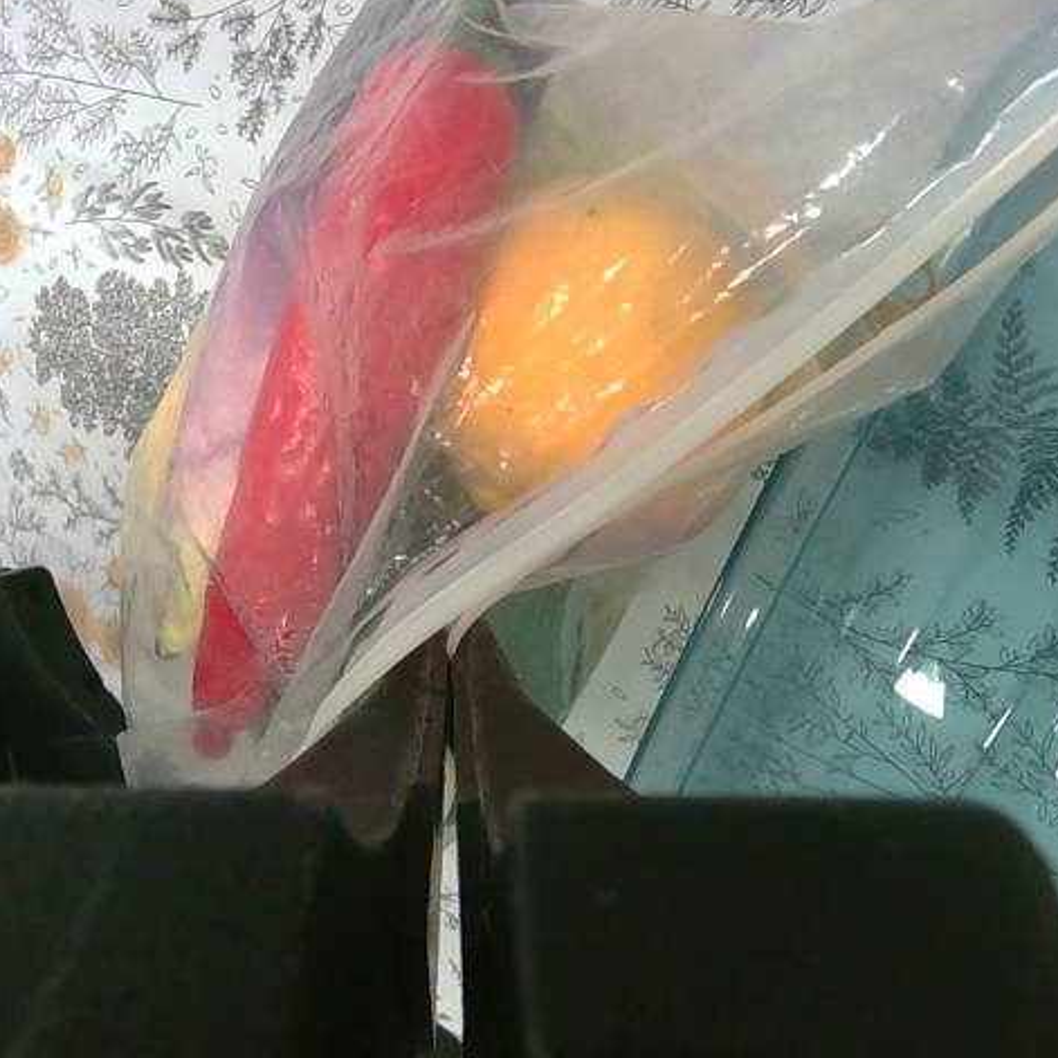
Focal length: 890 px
What is the real-world size of the orange fruit at its longest, in centimeters? Format: JSON
Answer:
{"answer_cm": 6.0}
Depth of the orange fruit from the viewer, in centimeters? Format: JSON
Answer:
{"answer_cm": 15.5}
